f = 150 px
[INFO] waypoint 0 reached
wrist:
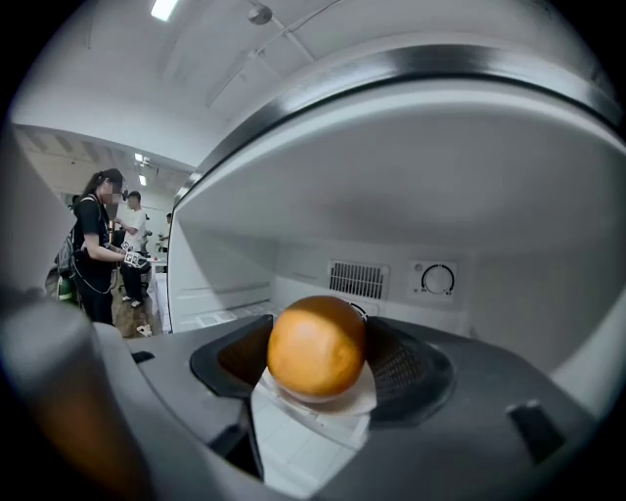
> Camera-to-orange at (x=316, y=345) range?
0.065 m
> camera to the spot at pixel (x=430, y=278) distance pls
0.168 m
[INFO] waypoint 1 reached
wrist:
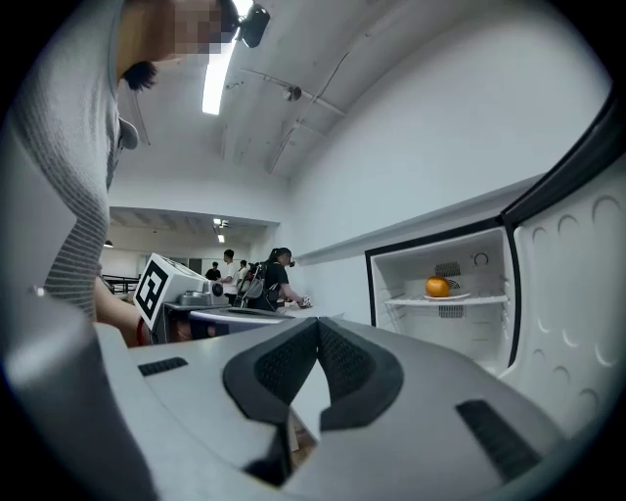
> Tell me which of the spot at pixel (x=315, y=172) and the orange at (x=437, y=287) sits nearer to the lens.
The orange at (x=437, y=287)
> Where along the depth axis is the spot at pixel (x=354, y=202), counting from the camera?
1.438 m
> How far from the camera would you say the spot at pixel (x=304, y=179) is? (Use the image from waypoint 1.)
2.379 m
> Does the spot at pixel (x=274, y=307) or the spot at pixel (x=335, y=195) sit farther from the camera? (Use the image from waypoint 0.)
The spot at pixel (x=274, y=307)
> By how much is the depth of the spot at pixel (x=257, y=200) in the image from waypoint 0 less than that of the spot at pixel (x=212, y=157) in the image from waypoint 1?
1.969 m
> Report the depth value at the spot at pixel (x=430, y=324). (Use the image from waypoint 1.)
0.437 m
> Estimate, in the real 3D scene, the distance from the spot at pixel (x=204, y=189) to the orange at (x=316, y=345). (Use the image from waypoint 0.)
0.108 m
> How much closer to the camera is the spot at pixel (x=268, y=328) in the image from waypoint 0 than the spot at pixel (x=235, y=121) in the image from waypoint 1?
1.469 m
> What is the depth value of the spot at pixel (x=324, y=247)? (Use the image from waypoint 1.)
1.806 m
